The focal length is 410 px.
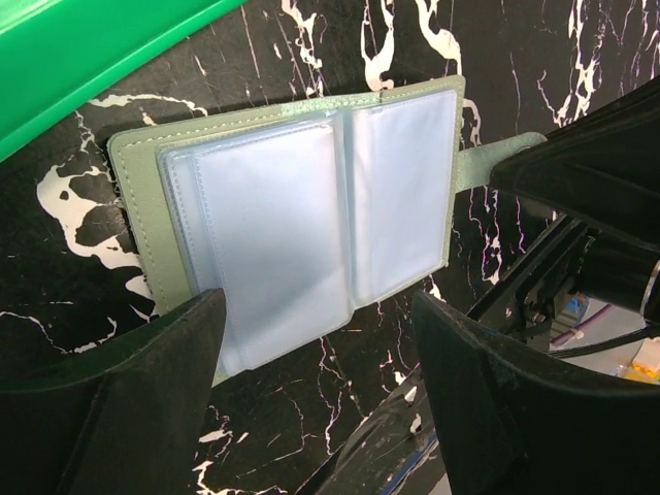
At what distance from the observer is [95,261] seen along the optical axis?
12.8cm

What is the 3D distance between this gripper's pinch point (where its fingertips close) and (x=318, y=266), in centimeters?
2.6

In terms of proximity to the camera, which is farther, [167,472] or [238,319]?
[238,319]

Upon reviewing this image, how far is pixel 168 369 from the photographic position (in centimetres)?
9.4

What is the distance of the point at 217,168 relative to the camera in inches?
5.29

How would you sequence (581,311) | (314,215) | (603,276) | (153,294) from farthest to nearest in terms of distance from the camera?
1. (581,311)
2. (603,276)
3. (314,215)
4. (153,294)

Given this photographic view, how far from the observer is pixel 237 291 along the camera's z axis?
0.503 feet

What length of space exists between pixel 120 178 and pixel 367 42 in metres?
0.113

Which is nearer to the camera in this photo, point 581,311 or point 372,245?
point 372,245

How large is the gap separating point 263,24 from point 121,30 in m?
0.068

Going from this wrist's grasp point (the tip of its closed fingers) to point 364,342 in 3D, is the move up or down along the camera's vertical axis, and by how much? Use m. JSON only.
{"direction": "down", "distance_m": 0.033}

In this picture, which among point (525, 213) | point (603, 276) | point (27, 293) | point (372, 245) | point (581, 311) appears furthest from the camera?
point (581, 311)

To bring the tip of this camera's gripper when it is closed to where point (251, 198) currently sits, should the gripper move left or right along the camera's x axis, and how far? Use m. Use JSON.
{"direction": "left", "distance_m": 0.024}

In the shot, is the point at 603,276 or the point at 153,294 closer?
the point at 153,294

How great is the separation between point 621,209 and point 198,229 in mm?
186

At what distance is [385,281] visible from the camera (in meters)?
0.204

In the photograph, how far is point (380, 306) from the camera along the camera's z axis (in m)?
0.222

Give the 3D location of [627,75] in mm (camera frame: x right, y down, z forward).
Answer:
(257, -147, 336)

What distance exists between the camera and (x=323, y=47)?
15.6 cm

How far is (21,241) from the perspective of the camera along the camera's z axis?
115 mm

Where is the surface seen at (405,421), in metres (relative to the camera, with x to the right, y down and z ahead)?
(0.058, 0.119, 0.280)

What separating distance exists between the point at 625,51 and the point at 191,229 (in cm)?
37.3

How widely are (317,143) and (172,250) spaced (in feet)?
0.215

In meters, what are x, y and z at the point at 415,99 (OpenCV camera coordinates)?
(0.041, -0.067, 0.179)

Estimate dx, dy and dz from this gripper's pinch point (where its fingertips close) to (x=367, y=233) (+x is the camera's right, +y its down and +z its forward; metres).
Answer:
(0.023, -0.026, 0.036)

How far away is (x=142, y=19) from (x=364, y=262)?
0.132m

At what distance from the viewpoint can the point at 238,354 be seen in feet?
0.530
